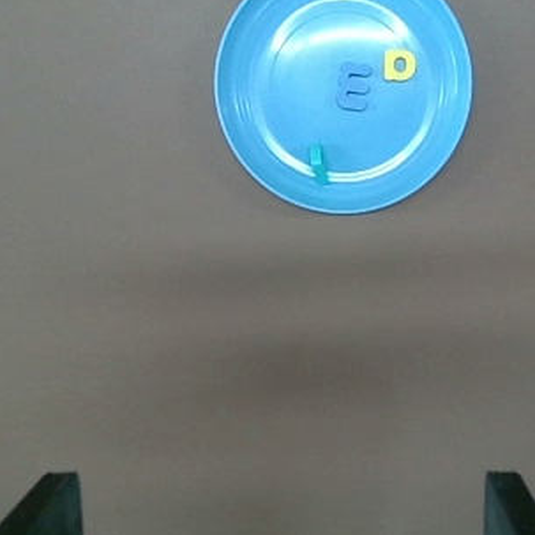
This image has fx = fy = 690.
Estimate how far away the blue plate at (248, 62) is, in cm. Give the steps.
Physical span ≈ 19.8 cm
Edge pixels: (214, 83), (472, 83)
Apparent span = 472 - 214 = 258 px
Depth = focal length · physical span / apparent span = 690 · 19.8 / 258 = 53.0 cm
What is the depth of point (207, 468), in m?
0.614
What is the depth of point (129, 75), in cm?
54.8
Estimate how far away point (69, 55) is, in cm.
54.6
